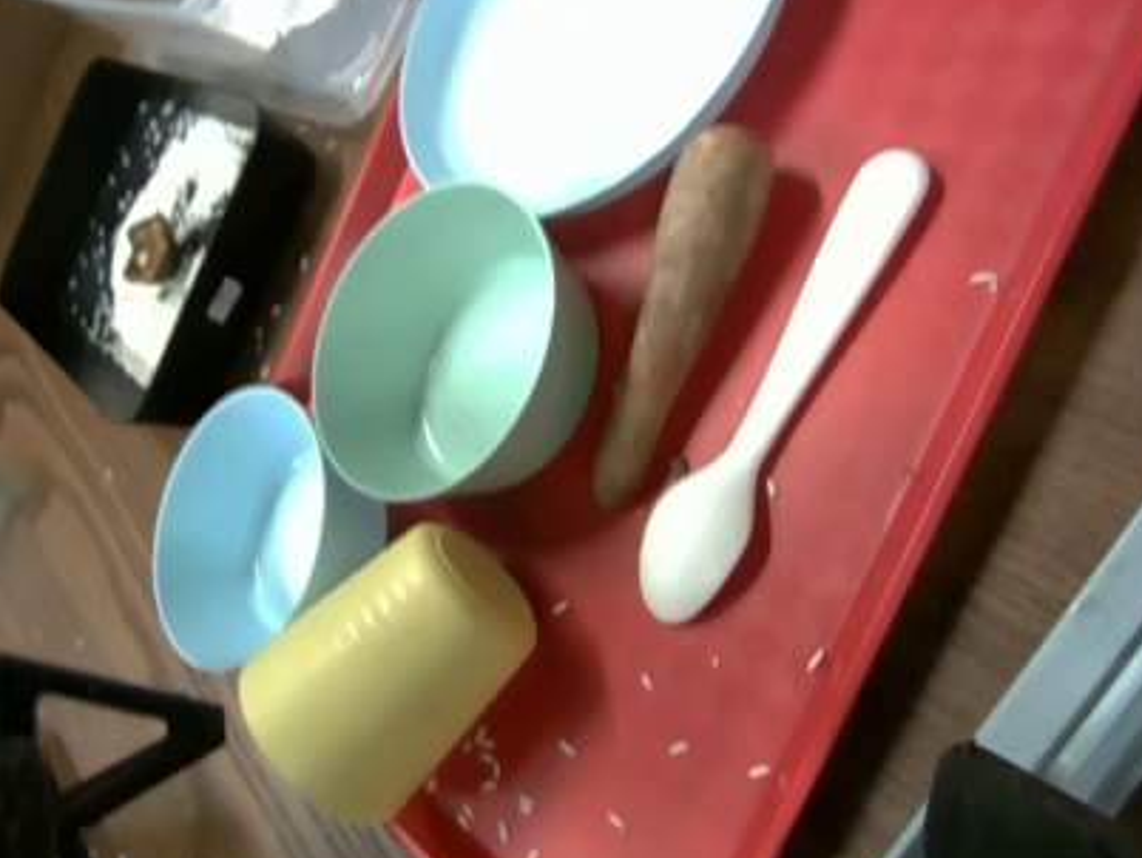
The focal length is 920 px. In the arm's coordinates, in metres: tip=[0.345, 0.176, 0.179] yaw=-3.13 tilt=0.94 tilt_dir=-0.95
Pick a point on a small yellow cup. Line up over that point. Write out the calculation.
Small yellow cup: pixel (373, 680)
Spot straight below the gripper: (937, 753)
Gap right in the image ≈ -0.151 m
Gap up in the image ≈ 0.019 m
Image right, in the arm's axes = (cos(yaw), sin(yaw)) = (cos(-3.13), sin(-3.13)) = (-1.000, -0.012)
Image up, in the arm's axes = (-sin(yaw), cos(yaw)) = (0.012, -1.000)
Move = gap right · image right + gap up · image up = -0.151 · (-1.000, -0.012) + 0.019 · (0.012, -1.000) = (0.151, -0.017) m
Goal = tip + move = (0.345, 0.176) + (0.151, -0.017) = (0.496, 0.159) m
Distance to move = √(0.151² + (-0.017)²) = 0.152 m
Lined up to begin with (within 0.02 m)? 0.152 ≥ 0.02, so no
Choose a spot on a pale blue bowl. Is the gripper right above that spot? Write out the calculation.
Pale blue bowl: pixel (265, 524)
Spot straight below the gripper: (937, 753)
Gap right in the image ≈ -0.289 m
Gap up in the image ≈ 0.097 m
Image right, in the arm's axes = (cos(yaw), sin(yaw)) = (cos(-3.13), sin(-3.13)) = (-1.000, -0.012)
Image up, in the arm's axes = (-sin(yaw), cos(yaw)) = (0.012, -1.000)
Move = gap right · image right + gap up · image up = -0.289 · (-1.000, -0.012) + 0.097 · (0.012, -1.000) = (0.290, -0.094) m
Goal = tip + move = (0.345, 0.176) + (0.290, -0.094) = (0.635, 0.082) m
Distance to move = √(0.290² + (-0.094)²) = 0.305 m
Lined up (within 0.02 m)? 0.305 ≥ 0.02, so no
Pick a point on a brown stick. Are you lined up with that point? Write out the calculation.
Brown stick: pixel (714, 205)
Spot straight below the gripper: (937, 753)
Gap right in the image ≈ -0.038 m
Gap up in the image ≈ 0.159 m
Image right, in the arm's axes = (cos(yaw), sin(yaw)) = (cos(-3.13), sin(-3.13)) = (-1.000, -0.012)
Image up, in the arm's axes = (-sin(yaw), cos(yaw)) = (0.012, -1.000)
Move = gap right · image right + gap up · image up = -0.038 · (-1.000, -0.012) + 0.159 · (0.012, -1.000) = (0.040, -0.159) m
Goal = tip + move = (0.345, 0.176) + (0.040, -0.159) = (0.385, 0.017) m
Distance to move = √(0.040² + (-0.159)²) = 0.164 m
Lined up (within 0.02 m)? 0.164 ≥ 0.02, so no
